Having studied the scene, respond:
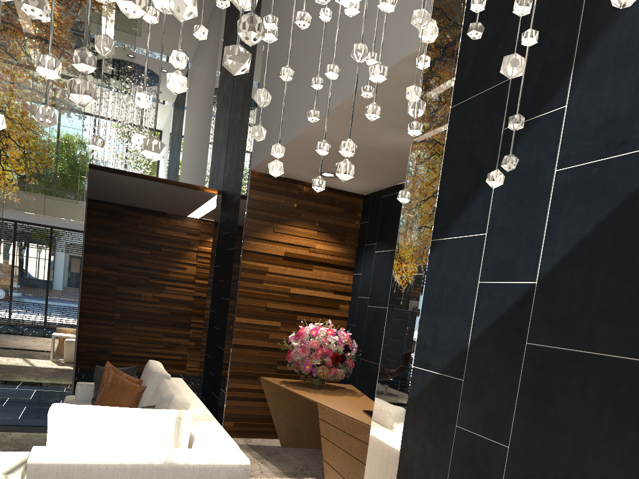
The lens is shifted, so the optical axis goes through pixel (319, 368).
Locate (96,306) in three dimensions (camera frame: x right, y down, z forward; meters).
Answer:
(-3.75, -1.05, 9.06)

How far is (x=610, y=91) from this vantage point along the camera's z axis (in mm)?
1555

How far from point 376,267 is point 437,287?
3.34 metres

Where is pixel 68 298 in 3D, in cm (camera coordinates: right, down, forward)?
(-291, -82, 624)

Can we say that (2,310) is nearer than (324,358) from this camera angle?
No

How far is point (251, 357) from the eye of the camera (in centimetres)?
572

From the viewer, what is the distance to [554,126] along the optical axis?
1.74m

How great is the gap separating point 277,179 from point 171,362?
16.4ft

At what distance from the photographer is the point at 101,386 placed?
4508mm

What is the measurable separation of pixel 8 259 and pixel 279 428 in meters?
3.55

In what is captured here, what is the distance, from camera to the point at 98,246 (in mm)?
8929

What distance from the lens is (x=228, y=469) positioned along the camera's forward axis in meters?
2.74

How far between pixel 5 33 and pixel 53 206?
5.53ft

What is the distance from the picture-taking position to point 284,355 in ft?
19.3

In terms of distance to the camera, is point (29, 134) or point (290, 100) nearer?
point (290, 100)

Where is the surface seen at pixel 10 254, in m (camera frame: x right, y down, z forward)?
(-3.42, -1.27, 5.96)

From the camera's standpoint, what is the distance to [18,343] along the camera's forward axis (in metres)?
6.12

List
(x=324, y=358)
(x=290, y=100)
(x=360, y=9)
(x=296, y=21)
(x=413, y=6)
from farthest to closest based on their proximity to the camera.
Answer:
(x=324, y=358) > (x=290, y=100) > (x=360, y=9) > (x=413, y=6) > (x=296, y=21)

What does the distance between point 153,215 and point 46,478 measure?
760 centimetres

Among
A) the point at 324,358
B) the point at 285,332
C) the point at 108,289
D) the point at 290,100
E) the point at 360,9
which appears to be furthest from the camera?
the point at 108,289

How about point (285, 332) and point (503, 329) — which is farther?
point (285, 332)

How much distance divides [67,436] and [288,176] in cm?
381

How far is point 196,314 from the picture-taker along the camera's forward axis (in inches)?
381
